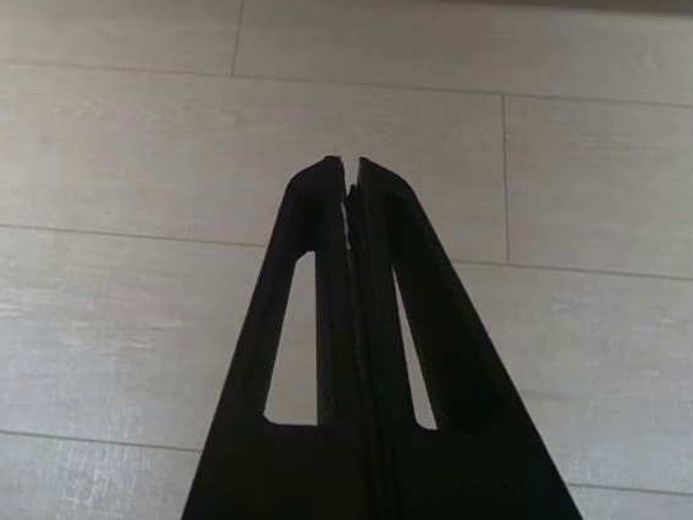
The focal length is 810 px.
farther from camera (the spot at (560, 120) vs the spot at (95, 508))	the spot at (560, 120)
the spot at (239, 193) depth value	79.5 cm
the spot at (659, 292) distance from lens	78.0 cm
the spot at (262, 169) z-depth	80.8 cm
